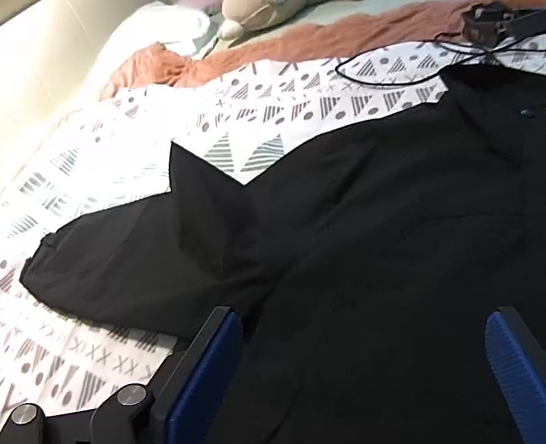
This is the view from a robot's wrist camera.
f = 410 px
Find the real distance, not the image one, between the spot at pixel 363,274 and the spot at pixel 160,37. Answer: Around 1053 millimeters, point to point.
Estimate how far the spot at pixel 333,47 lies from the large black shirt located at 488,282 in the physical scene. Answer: About 573 millimeters.
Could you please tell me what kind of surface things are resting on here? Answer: A bed with a patterned sheet
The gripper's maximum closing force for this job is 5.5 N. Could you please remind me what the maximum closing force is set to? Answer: The maximum closing force is 5.5 N.
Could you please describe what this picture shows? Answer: A black long-sleeved garment is spread out on a white sheet with a dark geometric pattern, with blue-padded gripper fingers in the foreground and an orange-brown cloth and a black cable behind it.
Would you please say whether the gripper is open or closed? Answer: The gripper is open.
